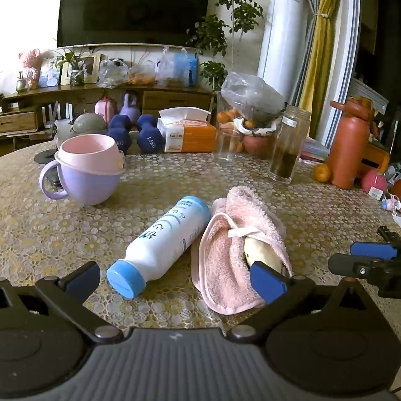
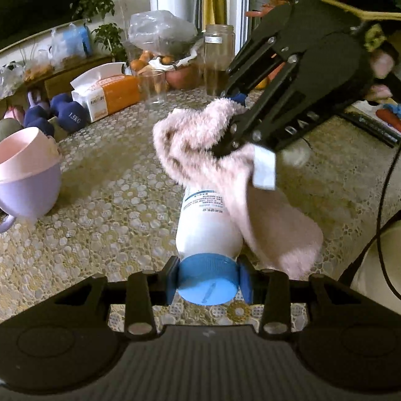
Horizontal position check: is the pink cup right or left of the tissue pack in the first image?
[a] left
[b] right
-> [a]
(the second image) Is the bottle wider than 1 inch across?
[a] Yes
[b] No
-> [a]
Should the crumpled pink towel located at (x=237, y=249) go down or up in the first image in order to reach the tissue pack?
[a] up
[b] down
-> [a]
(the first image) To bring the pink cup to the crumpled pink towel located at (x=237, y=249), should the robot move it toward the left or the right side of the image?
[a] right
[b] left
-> [a]
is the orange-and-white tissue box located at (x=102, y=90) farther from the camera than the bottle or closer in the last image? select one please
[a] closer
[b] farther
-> [b]
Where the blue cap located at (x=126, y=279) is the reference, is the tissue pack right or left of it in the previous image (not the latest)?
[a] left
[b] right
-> [b]
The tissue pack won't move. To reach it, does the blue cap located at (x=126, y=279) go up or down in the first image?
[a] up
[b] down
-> [a]
